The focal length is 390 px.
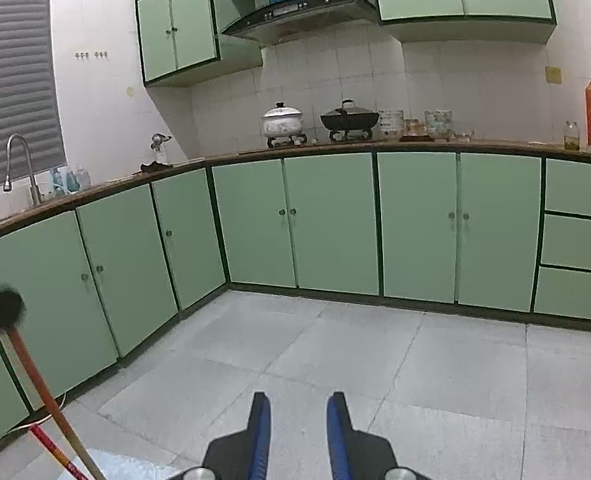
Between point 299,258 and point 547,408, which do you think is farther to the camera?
point 299,258

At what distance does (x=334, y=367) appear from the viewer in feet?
4.667

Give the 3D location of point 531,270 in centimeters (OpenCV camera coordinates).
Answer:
(101.2, 9.4, 146.0)

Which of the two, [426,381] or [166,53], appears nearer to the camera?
[426,381]

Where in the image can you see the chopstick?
[59, 422]

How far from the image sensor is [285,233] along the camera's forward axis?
2023 mm

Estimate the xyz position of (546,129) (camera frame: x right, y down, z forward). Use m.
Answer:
(1.286, -0.639, 1.691)

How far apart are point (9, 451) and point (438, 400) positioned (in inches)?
63.47

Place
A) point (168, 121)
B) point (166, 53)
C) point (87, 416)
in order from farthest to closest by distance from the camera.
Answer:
1. point (168, 121)
2. point (166, 53)
3. point (87, 416)

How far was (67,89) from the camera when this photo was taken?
6.031 feet

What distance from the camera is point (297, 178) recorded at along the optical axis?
189.7 centimetres

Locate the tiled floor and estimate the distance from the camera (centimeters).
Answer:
(519,403), 106.1 centimeters

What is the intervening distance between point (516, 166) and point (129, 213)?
1.650m

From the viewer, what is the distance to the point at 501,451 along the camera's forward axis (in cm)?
88.8

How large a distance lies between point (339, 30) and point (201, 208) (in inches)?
51.70

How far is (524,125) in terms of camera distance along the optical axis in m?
1.746

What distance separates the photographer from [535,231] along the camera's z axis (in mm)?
1411

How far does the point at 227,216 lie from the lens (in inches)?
85.21

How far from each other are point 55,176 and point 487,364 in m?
2.227
